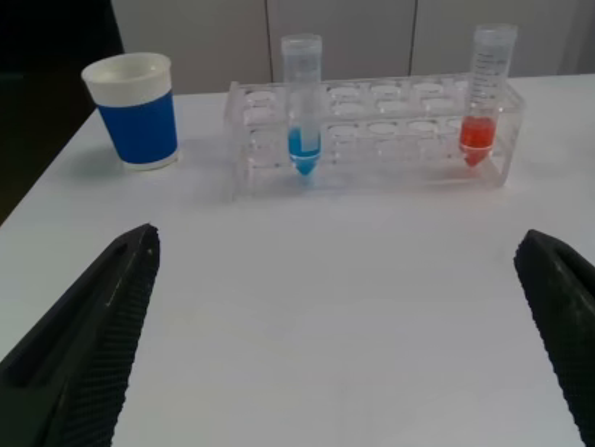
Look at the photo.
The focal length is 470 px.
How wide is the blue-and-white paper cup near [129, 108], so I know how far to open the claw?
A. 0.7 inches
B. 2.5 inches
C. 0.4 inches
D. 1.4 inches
B. 2.5 inches
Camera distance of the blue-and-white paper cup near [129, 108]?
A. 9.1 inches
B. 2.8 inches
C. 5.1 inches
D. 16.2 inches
D. 16.2 inches
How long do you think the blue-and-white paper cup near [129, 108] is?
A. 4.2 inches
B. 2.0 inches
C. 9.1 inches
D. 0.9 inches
A. 4.2 inches
